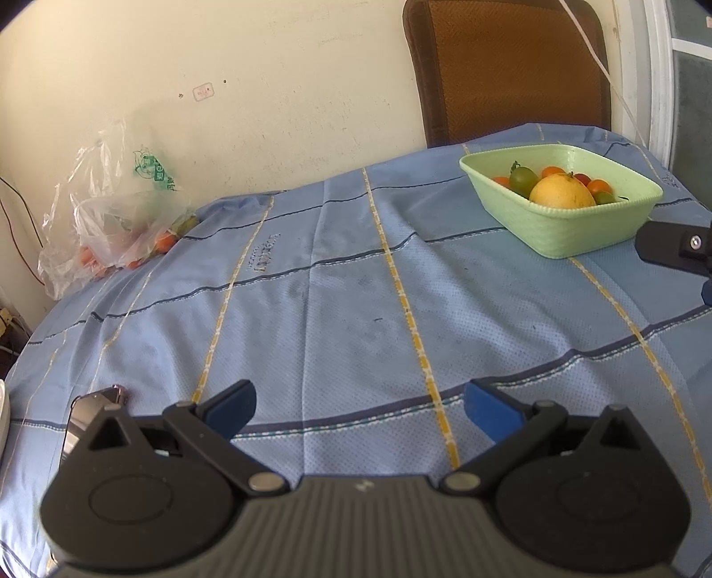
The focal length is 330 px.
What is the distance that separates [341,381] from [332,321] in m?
0.056

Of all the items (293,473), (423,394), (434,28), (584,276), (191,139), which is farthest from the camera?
(191,139)

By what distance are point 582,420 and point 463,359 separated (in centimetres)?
11.2

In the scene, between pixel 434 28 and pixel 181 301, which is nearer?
pixel 181 301

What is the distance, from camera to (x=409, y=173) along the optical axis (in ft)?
1.487

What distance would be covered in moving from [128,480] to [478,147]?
0.512m

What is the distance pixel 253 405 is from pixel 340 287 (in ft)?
0.519

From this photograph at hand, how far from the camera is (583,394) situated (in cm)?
15.2

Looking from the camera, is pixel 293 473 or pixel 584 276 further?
pixel 584 276

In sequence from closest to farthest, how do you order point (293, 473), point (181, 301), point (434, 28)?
point (293, 473), point (181, 301), point (434, 28)

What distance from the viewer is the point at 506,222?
280 mm

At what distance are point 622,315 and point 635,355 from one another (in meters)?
0.036

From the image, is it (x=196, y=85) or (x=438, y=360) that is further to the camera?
(x=196, y=85)

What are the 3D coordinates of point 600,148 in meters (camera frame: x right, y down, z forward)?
(0.396, -0.264, 0.405)

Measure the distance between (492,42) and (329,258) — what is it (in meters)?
0.419

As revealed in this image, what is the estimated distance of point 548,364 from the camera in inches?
6.80

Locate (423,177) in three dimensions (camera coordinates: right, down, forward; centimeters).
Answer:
(8.4, -18.2, 44.0)

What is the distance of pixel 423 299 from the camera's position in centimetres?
24.0

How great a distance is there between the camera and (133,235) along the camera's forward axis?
1.311ft

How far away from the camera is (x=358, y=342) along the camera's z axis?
0.221 m

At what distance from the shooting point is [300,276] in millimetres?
298

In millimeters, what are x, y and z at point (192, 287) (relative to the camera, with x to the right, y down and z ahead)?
(-188, -20, 330)

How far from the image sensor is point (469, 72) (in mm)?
389
